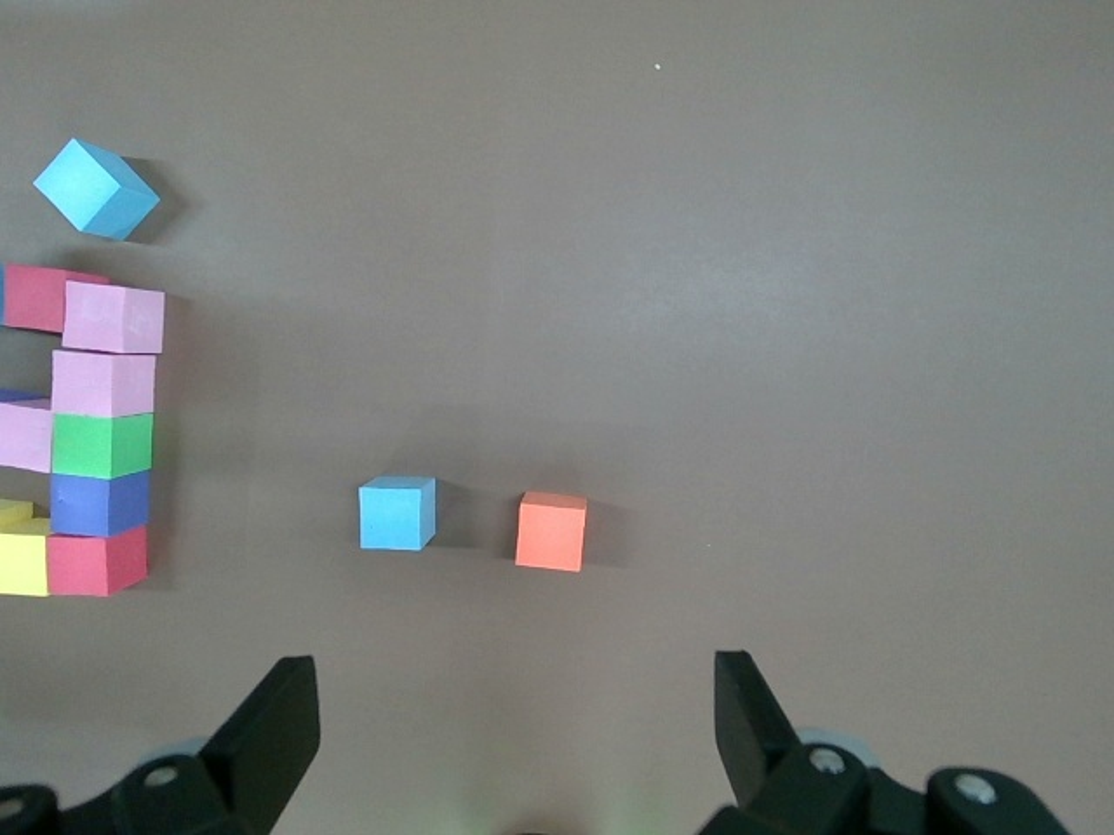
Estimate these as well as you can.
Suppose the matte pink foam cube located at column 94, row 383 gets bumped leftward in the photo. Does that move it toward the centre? no
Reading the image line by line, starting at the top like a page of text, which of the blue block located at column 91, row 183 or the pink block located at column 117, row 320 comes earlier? the blue block
